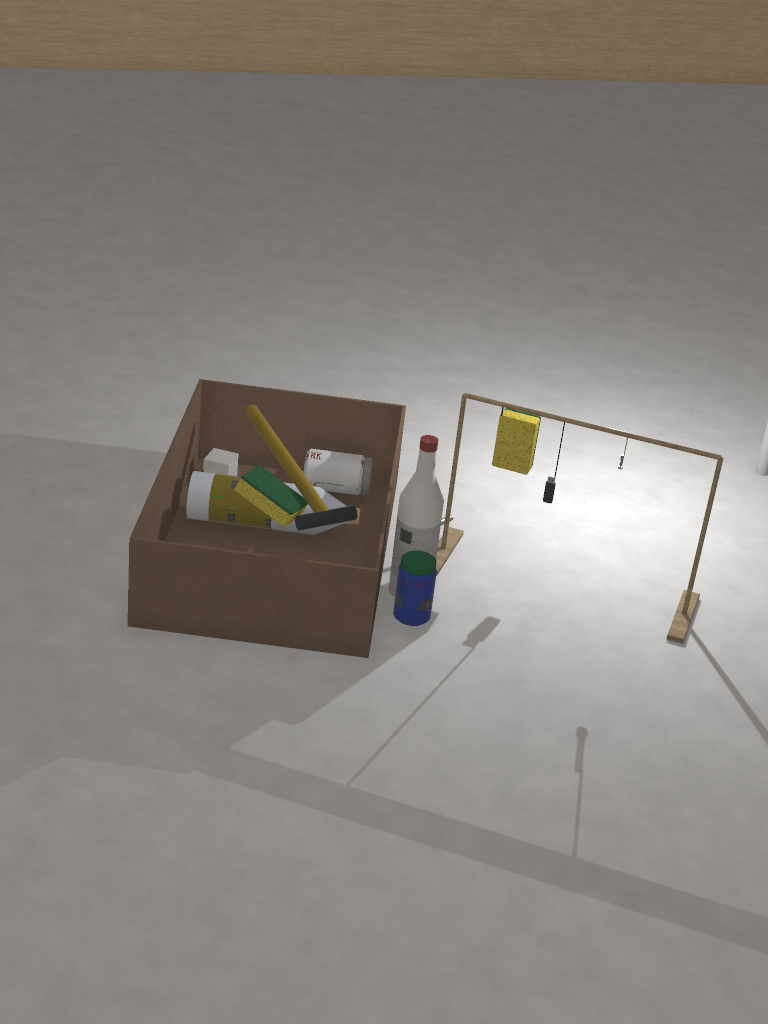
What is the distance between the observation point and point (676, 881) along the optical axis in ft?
7.235

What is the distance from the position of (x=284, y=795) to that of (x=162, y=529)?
26.88 inches

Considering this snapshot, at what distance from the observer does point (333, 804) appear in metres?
2.273

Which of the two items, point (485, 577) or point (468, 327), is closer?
point (485, 577)

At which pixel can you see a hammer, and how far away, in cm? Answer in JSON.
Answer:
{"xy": [300, 481], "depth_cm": 283.4}

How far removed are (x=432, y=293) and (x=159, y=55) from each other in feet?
6.549

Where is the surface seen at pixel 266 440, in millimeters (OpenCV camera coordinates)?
(-217, -132, 2924)

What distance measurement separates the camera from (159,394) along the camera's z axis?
131.33 inches

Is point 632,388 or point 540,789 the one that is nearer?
point 540,789

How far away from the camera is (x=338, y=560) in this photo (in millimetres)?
2835

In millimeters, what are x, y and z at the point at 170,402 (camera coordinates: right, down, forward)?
(-447, -229, 3309)

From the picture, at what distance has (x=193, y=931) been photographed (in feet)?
6.676

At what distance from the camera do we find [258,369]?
3.488 meters

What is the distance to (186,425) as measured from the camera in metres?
2.910

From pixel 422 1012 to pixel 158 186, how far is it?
9.847 ft

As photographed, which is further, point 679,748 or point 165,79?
point 165,79

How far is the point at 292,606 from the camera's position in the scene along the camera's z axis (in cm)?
255.3

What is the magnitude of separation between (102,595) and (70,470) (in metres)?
0.434

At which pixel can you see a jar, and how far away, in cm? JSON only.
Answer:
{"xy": [415, 588], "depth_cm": 263.9}
